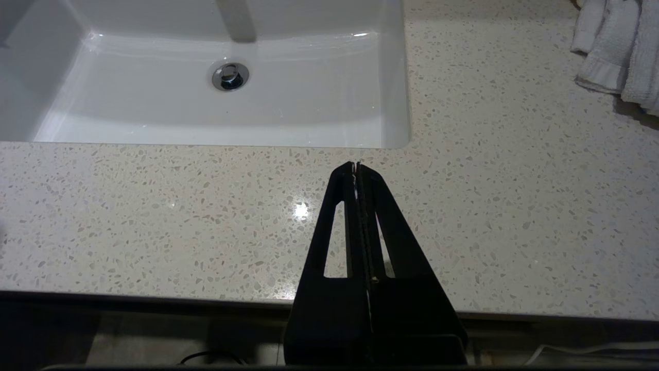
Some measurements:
How far is pixel (x=572, y=255) from pixel (x=514, y=113)?
(A) 9.8 cm
(B) 14.1 cm
-> A
How far is pixel (x=309, y=27) from where the picture was taken?
(A) 45.6 cm
(B) 22.8 cm
-> A
Please tell me the depth of pixel (x=514, y=113) as seen from the camera.
(A) 8.3 cm
(B) 13.5 cm
(C) 5.1 cm
(D) 21.9 cm
-> D
which of pixel (x=508, y=286) and pixel (x=461, y=55) does the camera see from farther away
(A) pixel (x=461, y=55)
(B) pixel (x=508, y=286)
-> A
What's the depth to pixel (x=512, y=131)?
(A) 21.0 cm
(B) 38.2 cm
(C) 69.5 cm
-> A
So which is further, pixel (x=28, y=128) or pixel (x=572, y=255)?
(A) pixel (x=572, y=255)
(B) pixel (x=28, y=128)
-> B
